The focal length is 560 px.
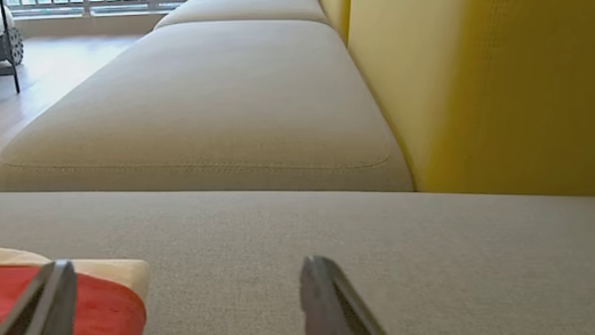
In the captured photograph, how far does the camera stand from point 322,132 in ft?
2.506

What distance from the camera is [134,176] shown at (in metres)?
0.701

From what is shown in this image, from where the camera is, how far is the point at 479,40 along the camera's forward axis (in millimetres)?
654

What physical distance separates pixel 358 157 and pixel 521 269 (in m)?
0.359

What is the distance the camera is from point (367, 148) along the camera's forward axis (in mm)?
757

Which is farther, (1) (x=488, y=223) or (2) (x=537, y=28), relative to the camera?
(2) (x=537, y=28)

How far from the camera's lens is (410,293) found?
14.15 inches

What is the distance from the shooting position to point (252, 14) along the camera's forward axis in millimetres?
1829

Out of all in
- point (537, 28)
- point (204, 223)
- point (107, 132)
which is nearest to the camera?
point (204, 223)

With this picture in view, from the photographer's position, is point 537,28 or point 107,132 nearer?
point 537,28

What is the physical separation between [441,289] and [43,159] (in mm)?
554

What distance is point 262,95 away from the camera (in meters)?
0.904

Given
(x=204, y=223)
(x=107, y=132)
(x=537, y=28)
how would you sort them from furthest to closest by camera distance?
1. (x=107, y=132)
2. (x=537, y=28)
3. (x=204, y=223)

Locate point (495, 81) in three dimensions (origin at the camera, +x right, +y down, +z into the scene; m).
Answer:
(0.201, -0.087, 0.653)

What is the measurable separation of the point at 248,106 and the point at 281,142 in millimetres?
127

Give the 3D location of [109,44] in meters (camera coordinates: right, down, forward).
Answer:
(-1.191, -0.792, 3.515)

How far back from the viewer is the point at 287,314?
0.326 m

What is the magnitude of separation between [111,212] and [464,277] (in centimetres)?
27.1

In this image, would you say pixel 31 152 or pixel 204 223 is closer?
pixel 204 223

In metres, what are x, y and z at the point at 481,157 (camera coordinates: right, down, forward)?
(0.198, -0.009, 0.681)

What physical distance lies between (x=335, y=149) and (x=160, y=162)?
0.728 ft

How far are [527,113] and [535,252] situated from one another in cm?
26.7

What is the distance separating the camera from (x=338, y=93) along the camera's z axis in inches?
37.48
